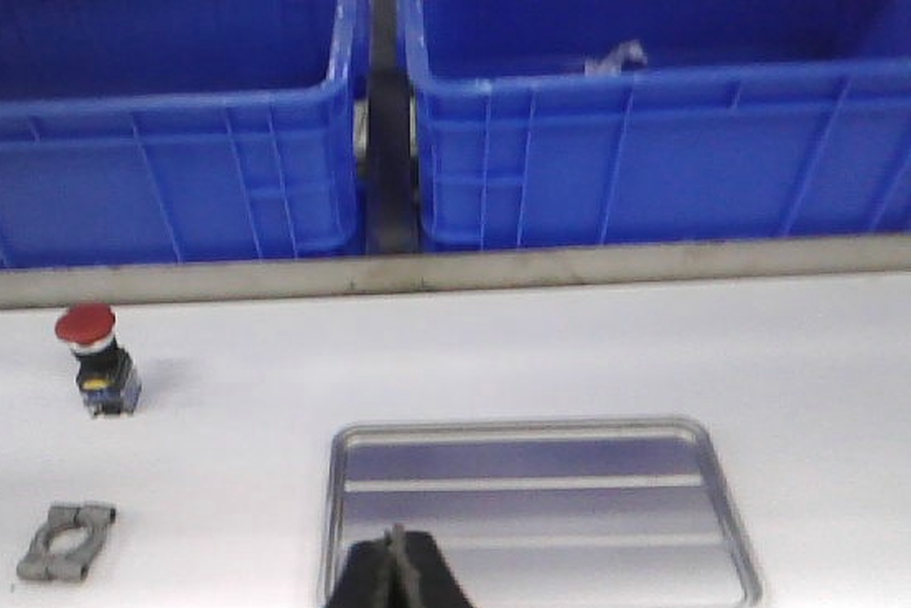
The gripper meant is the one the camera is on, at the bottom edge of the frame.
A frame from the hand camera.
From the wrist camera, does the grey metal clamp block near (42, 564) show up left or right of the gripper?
left
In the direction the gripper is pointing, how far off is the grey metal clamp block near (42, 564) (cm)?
about 29.7 cm
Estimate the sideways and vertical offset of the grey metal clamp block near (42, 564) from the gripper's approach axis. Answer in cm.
19.6 cm left / 19.1 cm down
